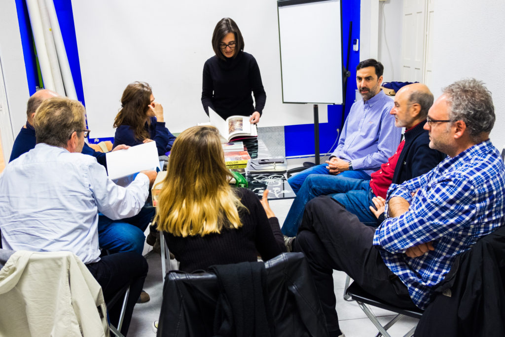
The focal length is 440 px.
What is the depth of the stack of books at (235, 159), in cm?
248.0
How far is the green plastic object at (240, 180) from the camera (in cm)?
226.2
